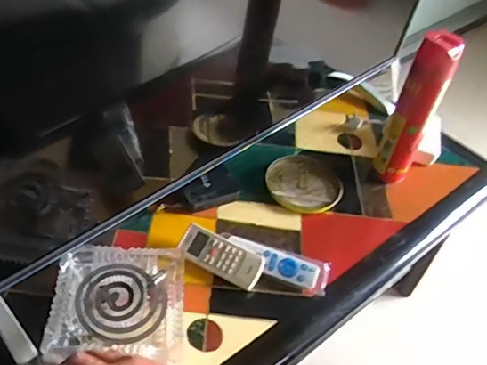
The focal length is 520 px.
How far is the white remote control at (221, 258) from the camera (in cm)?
79.1
